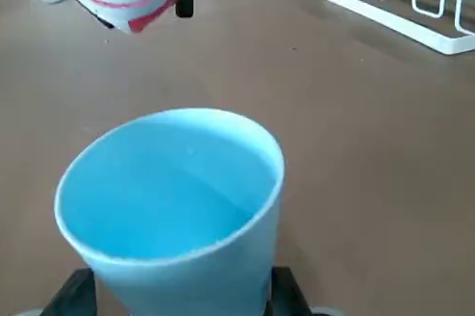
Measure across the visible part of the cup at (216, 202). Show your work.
Actual size: about 7.0 cm
Edge pixels: (112, 290), (281, 149)
Apparent size = sqrt((281 - 112)^2 + (290 - 149)^2) = 220 px
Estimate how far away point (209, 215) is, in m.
0.172
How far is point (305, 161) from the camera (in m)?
0.243
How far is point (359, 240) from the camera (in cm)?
18.8
